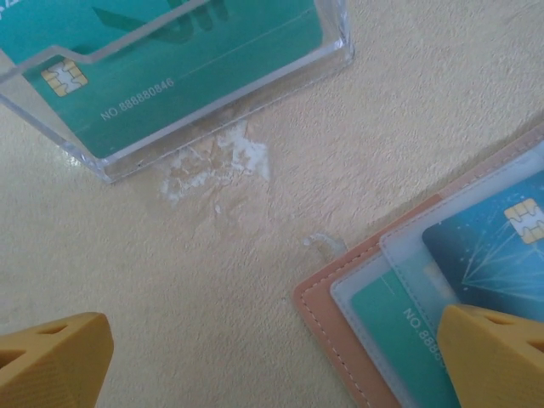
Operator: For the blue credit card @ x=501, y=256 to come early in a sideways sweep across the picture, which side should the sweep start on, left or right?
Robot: Right.
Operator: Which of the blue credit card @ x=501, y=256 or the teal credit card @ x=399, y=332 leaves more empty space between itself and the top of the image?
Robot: The teal credit card.
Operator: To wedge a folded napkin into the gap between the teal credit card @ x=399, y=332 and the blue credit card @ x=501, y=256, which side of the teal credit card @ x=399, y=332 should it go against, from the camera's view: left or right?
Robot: Right.
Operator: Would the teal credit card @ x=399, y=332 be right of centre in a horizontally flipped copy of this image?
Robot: No.
